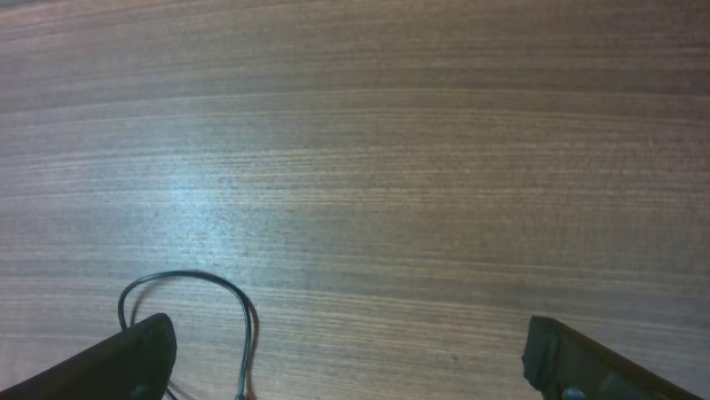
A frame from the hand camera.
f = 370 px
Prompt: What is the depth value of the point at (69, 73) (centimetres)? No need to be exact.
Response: The point at (69, 73) sits about 30 cm away.

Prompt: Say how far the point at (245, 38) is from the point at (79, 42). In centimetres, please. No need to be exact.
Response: Around 15 cm.

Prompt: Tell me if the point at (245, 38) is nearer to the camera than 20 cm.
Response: No.

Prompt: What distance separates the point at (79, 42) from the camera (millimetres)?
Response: Roughly 301 mm from the viewpoint.

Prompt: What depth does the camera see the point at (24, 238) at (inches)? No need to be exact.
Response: 11 in or so.

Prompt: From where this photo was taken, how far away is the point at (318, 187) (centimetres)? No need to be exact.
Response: Maybe 24 cm.

